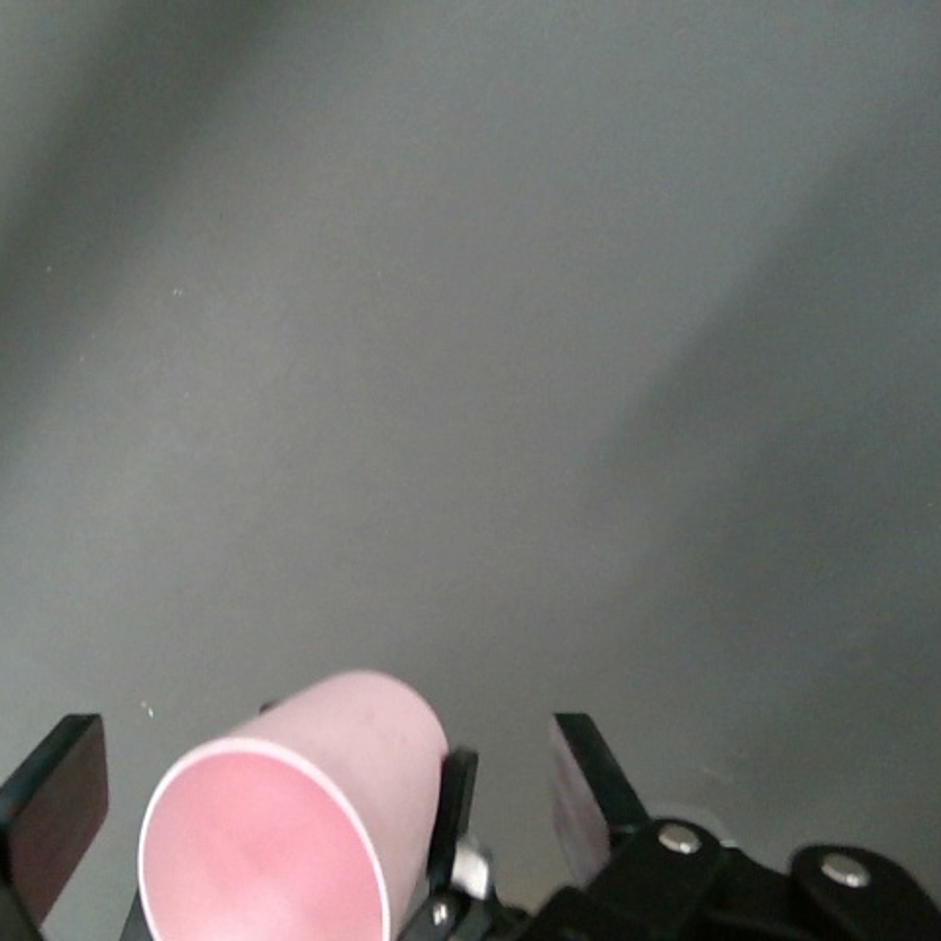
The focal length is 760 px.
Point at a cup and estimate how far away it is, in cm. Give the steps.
Pixel: (287, 832)
Endpoints: (149, 806), (436, 806)
Apparent size = 436 - 149 = 287 px
Physical size ≈ 7.9 cm
Distance = focal length × physical size / apparent size = 760 × 7.9 / 287 = 20.9 cm
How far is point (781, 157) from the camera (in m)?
0.501
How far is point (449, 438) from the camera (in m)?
0.597
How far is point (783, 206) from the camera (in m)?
0.510
